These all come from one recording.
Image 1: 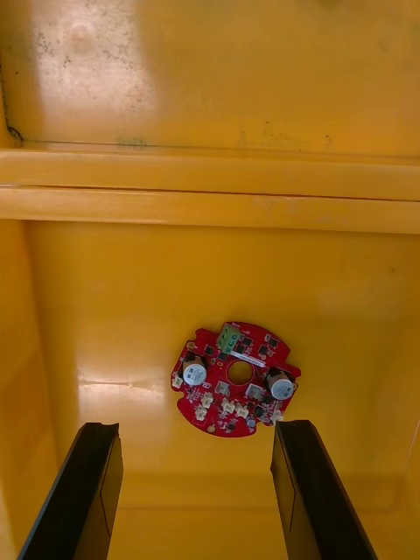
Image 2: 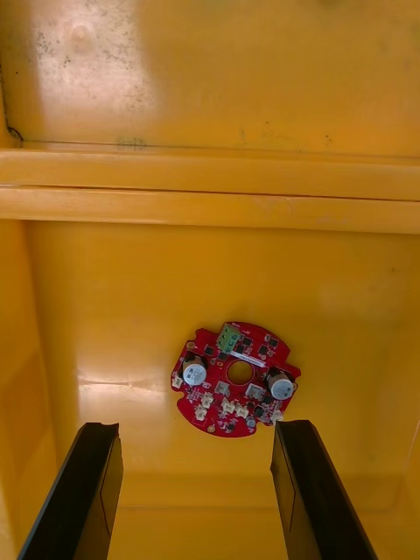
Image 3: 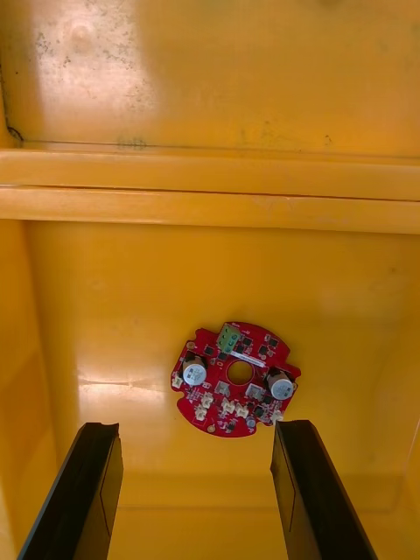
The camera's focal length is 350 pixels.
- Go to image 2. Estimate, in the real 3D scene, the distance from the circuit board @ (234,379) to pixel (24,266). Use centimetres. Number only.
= 16.8
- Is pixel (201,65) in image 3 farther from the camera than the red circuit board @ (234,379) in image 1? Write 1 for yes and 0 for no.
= 0
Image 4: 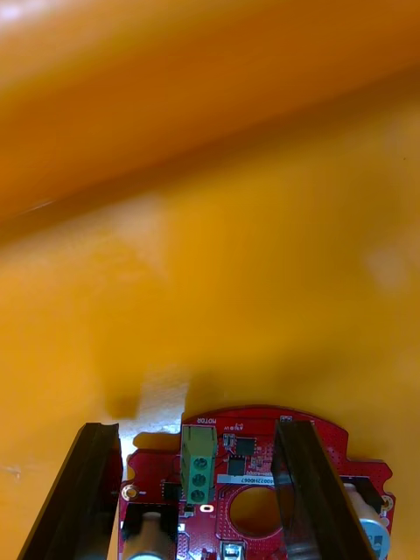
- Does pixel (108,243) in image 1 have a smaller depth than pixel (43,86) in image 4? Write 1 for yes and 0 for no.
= 0
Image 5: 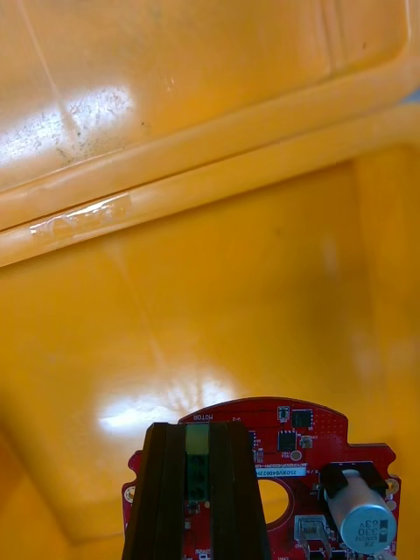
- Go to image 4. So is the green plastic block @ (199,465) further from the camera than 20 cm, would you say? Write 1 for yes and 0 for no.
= 0
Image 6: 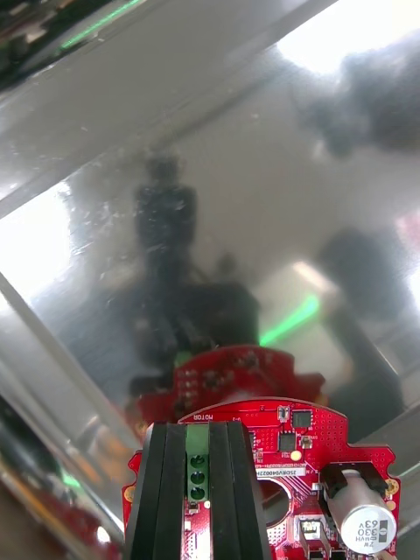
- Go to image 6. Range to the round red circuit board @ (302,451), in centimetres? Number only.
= 11.7
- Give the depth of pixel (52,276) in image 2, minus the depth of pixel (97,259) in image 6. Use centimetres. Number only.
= 12.1
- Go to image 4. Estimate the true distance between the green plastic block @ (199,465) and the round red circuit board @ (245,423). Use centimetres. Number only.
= 2.0
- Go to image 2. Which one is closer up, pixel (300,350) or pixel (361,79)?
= pixel (361,79)
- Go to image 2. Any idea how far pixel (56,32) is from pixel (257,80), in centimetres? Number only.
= 11.6
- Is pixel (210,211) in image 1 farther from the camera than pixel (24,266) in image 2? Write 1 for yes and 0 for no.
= 0
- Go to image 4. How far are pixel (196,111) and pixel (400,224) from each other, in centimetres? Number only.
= 6.2
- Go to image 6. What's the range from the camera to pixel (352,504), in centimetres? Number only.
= 10.3
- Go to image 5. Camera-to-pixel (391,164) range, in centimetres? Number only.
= 16.0
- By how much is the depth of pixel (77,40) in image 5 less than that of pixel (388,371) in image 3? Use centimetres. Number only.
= 8.0
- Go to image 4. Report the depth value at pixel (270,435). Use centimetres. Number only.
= 11.0
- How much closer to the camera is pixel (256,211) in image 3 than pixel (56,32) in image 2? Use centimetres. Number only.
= 3.1
